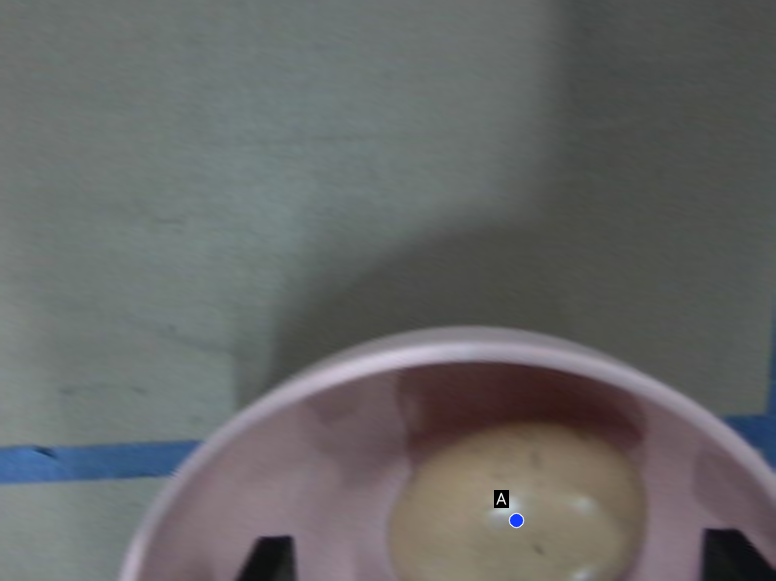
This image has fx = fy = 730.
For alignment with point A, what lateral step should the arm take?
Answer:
5 mm right.
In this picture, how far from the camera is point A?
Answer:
159 mm.
